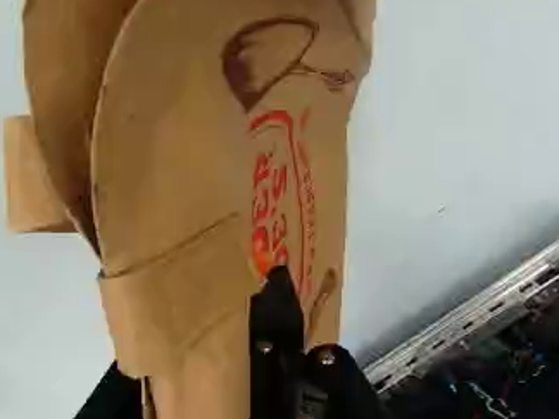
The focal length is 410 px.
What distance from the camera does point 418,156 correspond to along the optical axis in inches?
26.69

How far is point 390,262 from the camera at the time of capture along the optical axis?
2.410 feet

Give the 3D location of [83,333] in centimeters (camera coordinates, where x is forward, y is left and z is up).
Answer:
(78.6, 38.6, -24.4)

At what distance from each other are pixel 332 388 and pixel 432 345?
0.622 metres

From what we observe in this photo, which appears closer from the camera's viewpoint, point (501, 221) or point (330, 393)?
point (330, 393)

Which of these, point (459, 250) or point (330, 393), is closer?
point (330, 393)

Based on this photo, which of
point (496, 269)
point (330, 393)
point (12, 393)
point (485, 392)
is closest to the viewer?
point (330, 393)

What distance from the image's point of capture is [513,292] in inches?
25.93

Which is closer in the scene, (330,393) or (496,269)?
(330,393)

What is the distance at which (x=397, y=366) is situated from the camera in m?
0.694

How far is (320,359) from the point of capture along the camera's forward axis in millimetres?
132

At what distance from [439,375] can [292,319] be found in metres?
0.625

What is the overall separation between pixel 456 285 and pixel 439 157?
22.5cm

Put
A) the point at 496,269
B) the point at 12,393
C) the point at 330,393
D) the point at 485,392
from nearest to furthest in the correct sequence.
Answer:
the point at 330,393 → the point at 485,392 → the point at 496,269 → the point at 12,393

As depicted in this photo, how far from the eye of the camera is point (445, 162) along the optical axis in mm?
681

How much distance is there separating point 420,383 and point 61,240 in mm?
655

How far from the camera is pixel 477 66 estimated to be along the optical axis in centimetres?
63.6

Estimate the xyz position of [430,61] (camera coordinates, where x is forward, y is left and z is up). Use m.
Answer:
(0.634, -0.224, 0.224)

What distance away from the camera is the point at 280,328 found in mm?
145

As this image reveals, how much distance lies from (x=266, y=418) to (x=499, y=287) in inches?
25.74

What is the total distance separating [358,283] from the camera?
74.7 centimetres

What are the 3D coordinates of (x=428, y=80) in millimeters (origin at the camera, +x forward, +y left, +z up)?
(643, -223, 198)

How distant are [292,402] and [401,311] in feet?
2.256
